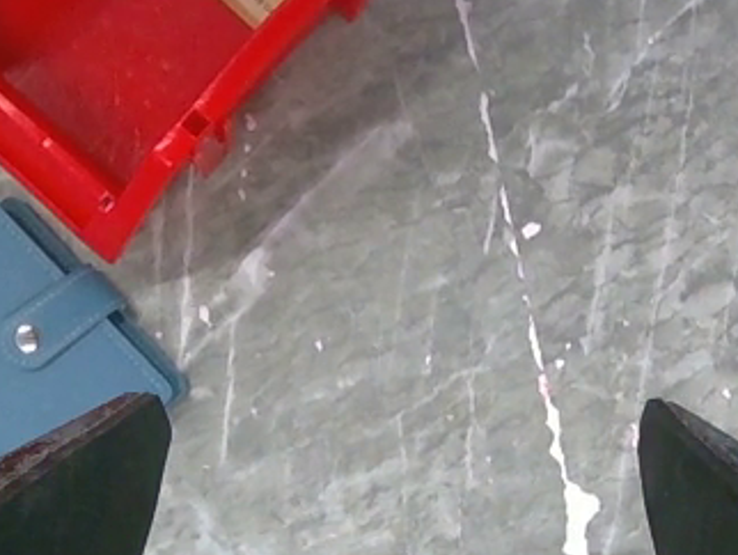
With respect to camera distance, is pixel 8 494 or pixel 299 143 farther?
pixel 299 143

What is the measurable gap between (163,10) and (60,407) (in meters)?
0.166

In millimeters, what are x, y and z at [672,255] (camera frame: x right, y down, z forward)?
(139, -10, 401)

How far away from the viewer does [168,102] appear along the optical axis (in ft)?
1.245

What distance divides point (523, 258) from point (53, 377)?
0.199 meters

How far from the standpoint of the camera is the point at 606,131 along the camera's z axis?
1.317 feet

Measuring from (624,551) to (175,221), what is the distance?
24.3 cm

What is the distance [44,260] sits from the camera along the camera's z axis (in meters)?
0.354

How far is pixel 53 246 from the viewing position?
1.205 ft

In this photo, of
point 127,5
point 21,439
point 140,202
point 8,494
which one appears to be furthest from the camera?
point 127,5

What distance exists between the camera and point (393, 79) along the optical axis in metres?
0.393

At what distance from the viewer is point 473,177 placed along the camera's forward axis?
15.51 inches

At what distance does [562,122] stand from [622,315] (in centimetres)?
9.0

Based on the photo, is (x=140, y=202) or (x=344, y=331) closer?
(x=140, y=202)

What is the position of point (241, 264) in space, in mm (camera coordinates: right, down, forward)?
(-53, -5, 381)

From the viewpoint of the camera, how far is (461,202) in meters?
0.393

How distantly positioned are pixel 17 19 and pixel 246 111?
0.097m

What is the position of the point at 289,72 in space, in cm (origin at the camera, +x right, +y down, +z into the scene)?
(-3.3, -8.7, 38.8)

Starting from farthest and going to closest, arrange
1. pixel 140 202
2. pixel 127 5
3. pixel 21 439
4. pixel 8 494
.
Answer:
pixel 127 5, pixel 21 439, pixel 140 202, pixel 8 494

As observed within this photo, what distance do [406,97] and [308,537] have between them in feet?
0.633

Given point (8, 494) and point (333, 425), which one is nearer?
point (8, 494)

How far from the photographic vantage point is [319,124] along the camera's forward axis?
38.8cm

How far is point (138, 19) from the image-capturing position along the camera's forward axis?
0.380 meters
